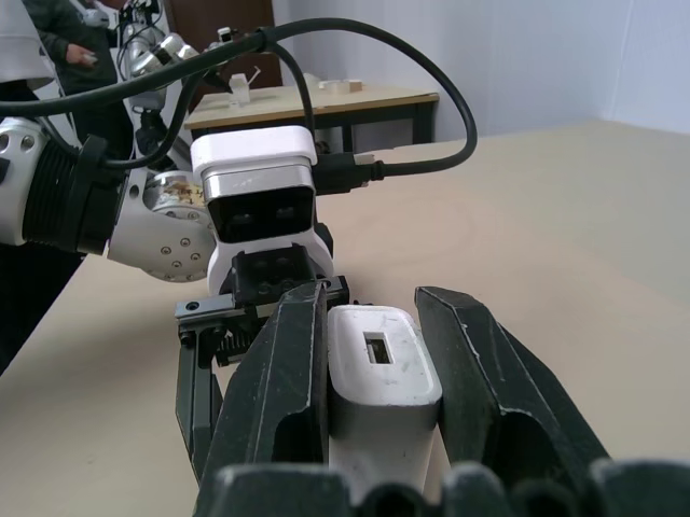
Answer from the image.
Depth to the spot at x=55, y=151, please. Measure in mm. It's roughly 214mm from the lens.
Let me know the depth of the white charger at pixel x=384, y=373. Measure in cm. That's 8.3cm.
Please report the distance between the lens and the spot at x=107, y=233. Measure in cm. Somewhere near 23.1cm.
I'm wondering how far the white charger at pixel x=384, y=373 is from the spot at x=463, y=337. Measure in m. The distance is about 0.018m.
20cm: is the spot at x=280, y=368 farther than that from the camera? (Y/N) N
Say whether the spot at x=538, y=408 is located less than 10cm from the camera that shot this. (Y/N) Y
